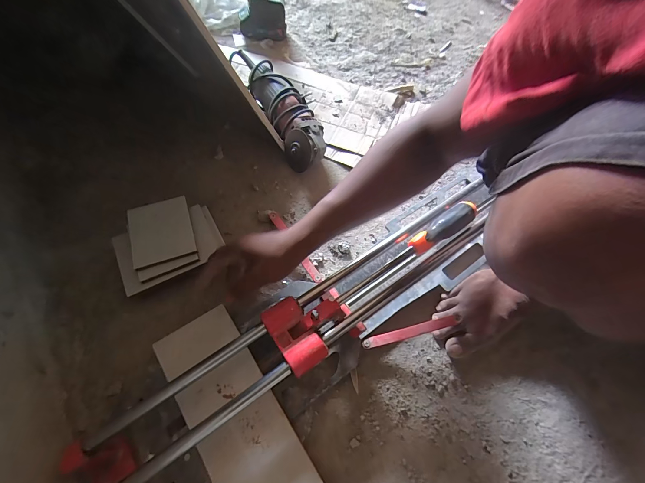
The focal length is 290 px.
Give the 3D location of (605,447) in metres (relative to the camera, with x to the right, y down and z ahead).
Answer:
(0.375, 0.273, 0.386)

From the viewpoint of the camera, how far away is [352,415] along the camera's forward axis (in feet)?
1.258

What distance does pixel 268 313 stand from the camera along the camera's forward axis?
13.72 inches

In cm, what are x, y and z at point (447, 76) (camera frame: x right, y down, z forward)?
(32.8, -43.3, 76.2)

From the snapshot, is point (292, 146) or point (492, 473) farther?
point (292, 146)

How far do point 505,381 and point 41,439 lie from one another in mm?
558

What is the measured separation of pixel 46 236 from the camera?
476 mm

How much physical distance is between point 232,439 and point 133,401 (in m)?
0.135

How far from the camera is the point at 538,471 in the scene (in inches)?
14.57

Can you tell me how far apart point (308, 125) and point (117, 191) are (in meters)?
0.377

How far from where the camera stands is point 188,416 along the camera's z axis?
1.137ft

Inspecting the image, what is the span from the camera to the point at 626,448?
0.385 m

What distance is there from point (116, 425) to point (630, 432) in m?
0.641

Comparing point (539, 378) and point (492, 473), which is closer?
point (492, 473)

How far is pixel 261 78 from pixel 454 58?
0.568 metres

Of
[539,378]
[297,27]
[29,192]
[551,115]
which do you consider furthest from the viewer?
[297,27]

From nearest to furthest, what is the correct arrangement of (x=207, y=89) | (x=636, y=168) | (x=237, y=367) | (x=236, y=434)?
(x=636, y=168), (x=236, y=434), (x=237, y=367), (x=207, y=89)

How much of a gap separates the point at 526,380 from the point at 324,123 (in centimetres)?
58.7

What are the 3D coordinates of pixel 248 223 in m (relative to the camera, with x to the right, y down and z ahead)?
(-0.131, -0.031, 0.512)

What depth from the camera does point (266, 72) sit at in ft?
1.948

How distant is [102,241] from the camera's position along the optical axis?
0.498m

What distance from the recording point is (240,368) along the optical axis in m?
0.377
